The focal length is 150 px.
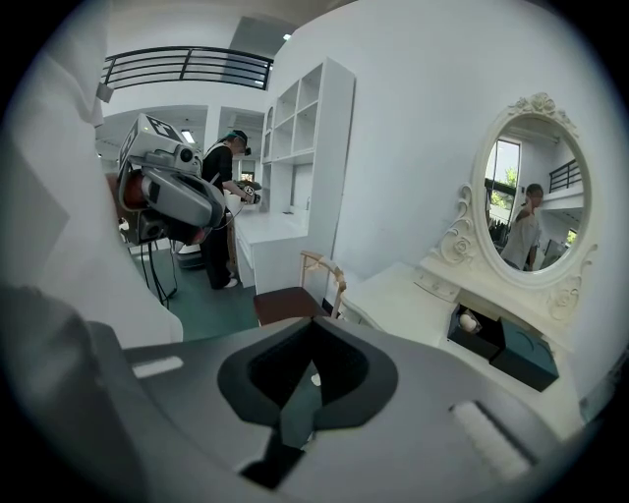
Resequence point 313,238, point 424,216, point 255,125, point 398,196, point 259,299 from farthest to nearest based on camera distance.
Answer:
point 255,125
point 313,238
point 259,299
point 398,196
point 424,216

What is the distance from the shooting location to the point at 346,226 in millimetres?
1084

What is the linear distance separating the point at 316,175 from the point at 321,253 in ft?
1.94

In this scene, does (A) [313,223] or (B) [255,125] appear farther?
(B) [255,125]

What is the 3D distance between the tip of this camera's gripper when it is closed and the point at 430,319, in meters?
0.51

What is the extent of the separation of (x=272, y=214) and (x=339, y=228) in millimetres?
766

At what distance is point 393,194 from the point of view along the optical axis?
0.73 meters

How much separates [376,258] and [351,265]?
0.790 feet

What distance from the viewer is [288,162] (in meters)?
1.36

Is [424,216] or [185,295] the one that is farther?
[185,295]

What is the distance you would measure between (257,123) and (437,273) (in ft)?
14.50

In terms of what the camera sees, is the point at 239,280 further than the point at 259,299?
Yes

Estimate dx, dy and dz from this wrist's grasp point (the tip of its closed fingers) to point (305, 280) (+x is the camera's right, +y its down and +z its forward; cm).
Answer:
(-6.3, 18.3, 103.2)

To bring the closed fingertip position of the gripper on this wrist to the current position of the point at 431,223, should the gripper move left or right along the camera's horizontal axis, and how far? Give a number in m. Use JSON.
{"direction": "right", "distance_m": 0.560}

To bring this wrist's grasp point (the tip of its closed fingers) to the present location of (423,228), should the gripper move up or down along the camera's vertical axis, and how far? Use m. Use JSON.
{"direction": "up", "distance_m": 0.160}

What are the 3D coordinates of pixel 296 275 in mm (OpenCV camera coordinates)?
(-134, 191, 1097)

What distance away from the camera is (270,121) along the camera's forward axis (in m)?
1.33

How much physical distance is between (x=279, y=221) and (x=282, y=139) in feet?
2.87

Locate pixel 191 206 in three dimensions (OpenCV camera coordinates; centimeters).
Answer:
(-12.0, -4.2, 11.7)

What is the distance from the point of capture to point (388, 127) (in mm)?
646

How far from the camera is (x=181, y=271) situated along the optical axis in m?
1.69

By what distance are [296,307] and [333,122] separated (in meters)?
1.23

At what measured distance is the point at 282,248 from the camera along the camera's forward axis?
3.085 feet

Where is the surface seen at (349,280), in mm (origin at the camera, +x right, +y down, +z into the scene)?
(277, 239, 1138)

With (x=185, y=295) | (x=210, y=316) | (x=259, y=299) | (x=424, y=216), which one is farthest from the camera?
(x=185, y=295)

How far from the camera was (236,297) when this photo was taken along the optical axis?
1.49 meters

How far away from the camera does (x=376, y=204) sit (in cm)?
83.5
